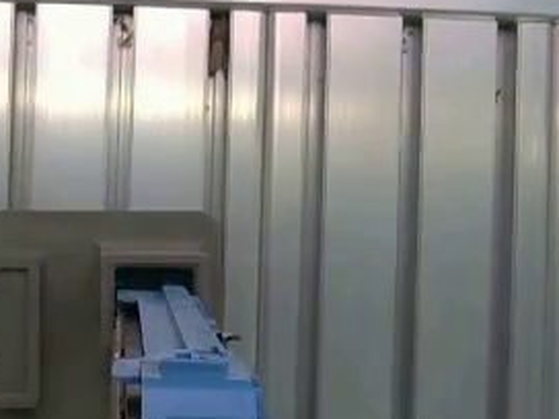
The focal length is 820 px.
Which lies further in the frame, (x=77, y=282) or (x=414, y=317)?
(x=414, y=317)

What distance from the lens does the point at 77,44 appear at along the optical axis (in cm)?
32.5

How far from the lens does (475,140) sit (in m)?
0.36

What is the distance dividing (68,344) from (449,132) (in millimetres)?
179

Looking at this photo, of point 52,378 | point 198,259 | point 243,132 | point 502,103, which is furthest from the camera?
point 502,103

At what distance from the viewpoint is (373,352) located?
351 millimetres

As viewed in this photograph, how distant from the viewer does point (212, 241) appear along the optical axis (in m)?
0.33

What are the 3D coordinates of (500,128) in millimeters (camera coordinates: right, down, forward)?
(91, -35, 365)

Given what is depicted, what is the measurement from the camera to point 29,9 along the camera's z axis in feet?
1.06

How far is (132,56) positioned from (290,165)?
0.08 m

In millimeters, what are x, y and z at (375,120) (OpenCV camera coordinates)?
(38, -37, 350)

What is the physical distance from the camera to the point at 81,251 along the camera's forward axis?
12.45 inches

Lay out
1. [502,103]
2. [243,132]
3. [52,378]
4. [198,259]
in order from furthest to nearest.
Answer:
[502,103] → [243,132] → [52,378] → [198,259]

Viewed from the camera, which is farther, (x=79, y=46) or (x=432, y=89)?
(x=432, y=89)

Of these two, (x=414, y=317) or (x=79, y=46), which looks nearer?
(x=79, y=46)

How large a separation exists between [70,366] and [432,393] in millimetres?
149

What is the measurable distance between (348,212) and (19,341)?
14.3 cm

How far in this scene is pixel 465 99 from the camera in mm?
358

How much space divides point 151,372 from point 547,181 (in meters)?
0.27

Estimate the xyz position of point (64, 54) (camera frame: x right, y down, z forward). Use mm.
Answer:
(-88, -64, 324)

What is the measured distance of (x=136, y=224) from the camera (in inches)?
12.66

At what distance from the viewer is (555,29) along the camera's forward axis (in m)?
0.36
